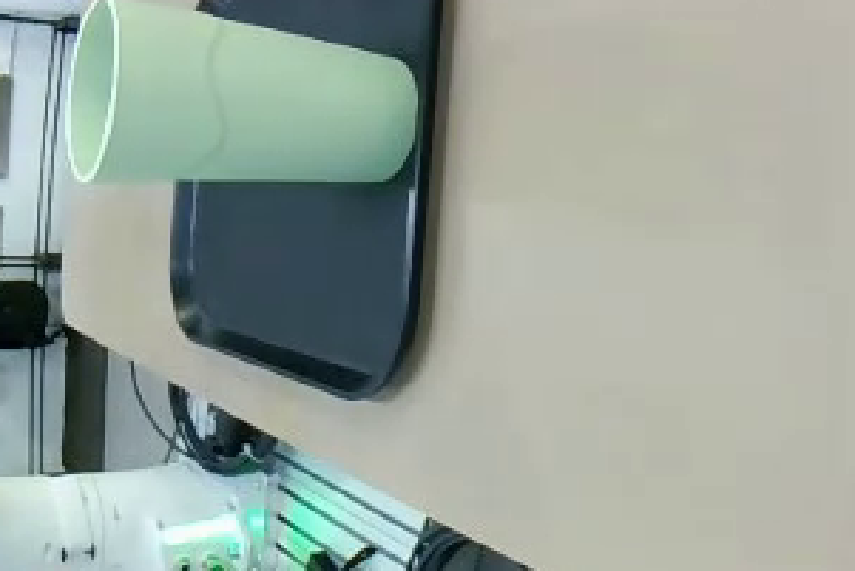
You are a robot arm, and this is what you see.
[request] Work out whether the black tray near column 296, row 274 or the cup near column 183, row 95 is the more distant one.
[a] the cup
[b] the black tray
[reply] [b]
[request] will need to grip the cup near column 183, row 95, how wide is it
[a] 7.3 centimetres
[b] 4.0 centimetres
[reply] [a]
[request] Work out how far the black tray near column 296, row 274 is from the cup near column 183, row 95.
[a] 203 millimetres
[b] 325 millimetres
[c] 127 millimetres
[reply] [a]
